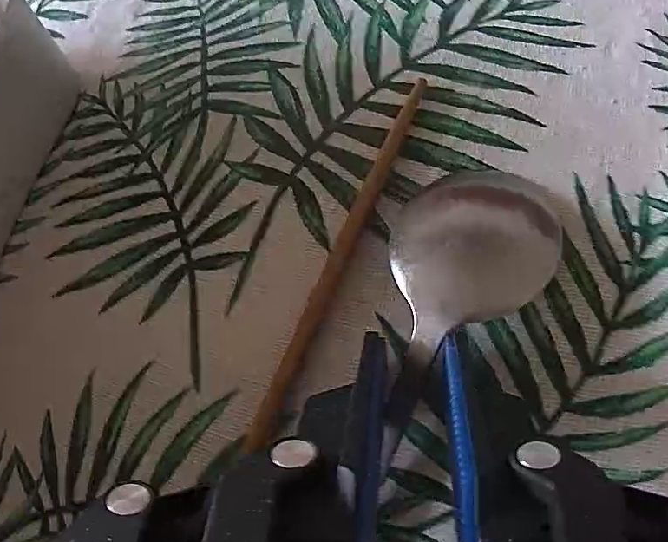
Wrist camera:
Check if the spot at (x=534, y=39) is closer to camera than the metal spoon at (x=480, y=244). nope
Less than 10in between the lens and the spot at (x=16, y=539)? yep
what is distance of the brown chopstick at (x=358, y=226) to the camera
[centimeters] 14.5cm or so.
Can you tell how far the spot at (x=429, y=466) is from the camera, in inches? Roughly 4.8in from the viewpoint.
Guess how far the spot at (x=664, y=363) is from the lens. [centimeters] About 11.7cm.
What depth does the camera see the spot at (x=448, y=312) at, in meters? It's roughly 0.132m from the lens.
